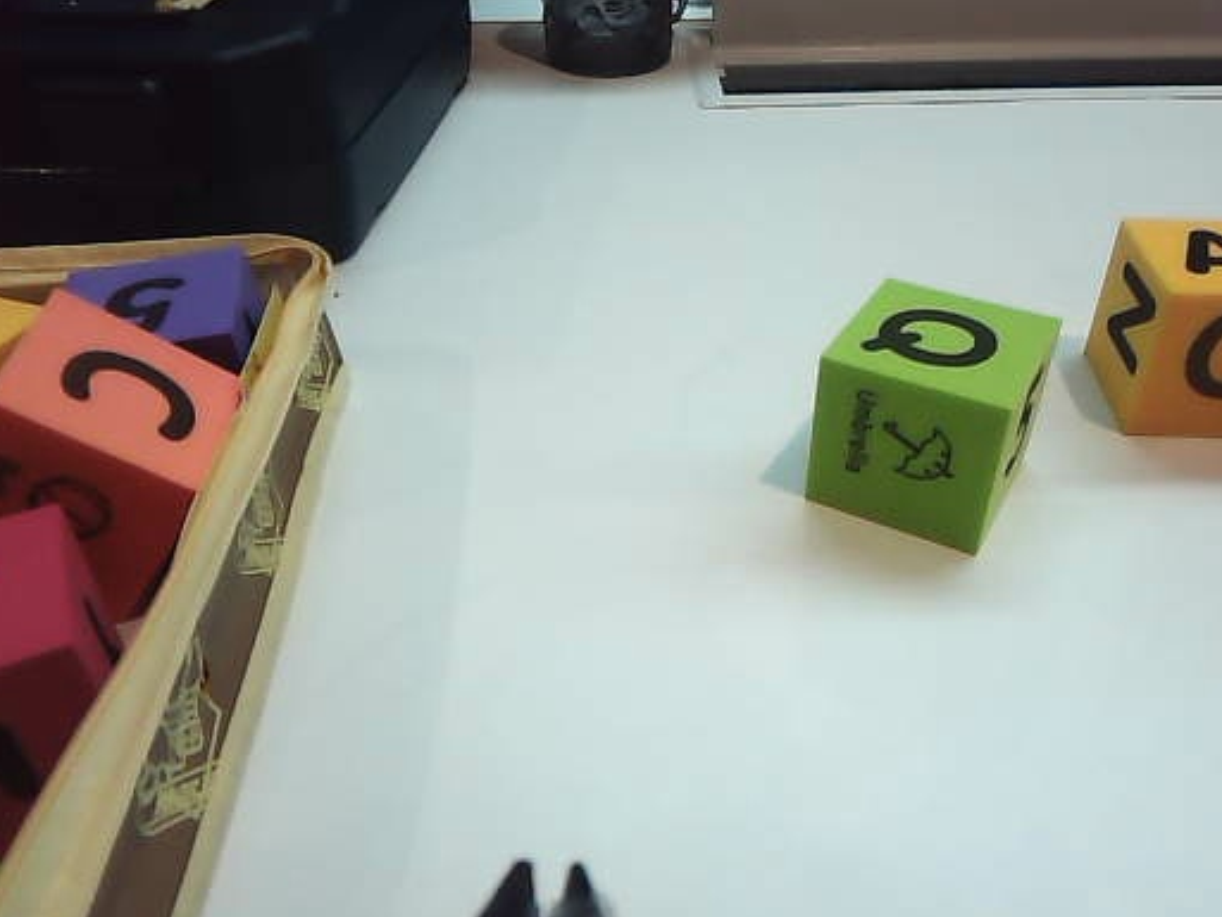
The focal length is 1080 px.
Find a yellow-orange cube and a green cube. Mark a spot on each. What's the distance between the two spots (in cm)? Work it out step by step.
Yellow-orange cube: pixel (1218, 327), depth ≈ 31.8 cm
Green cube: pixel (930, 413), depth ≈ 27.9 cm
Offset across the image ≈ 9.7 cm
Depth offset = 31.8 - 27.9 = 3.9 cm
Distance = √(offset across the image² + depth offset²) = √(9.7² + 3.9²) = 10.5 cm
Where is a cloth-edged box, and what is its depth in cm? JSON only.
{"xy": [225, 589], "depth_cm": 24.6}
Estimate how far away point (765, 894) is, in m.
0.22
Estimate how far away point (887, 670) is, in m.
0.27
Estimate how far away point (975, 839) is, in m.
0.23
